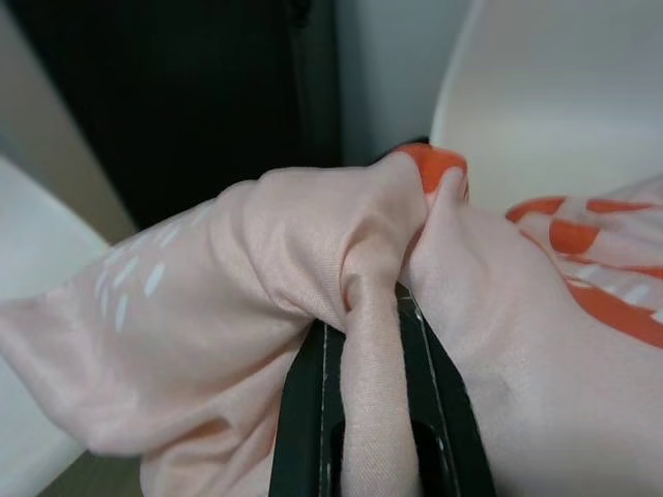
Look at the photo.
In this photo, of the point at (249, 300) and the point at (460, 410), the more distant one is the point at (249, 300).
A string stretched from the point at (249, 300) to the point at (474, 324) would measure 2.0 inches.
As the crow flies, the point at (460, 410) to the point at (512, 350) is 1.1 inches.
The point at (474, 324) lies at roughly 3.7 inches from the camera.
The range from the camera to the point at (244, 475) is 4.4 inches.
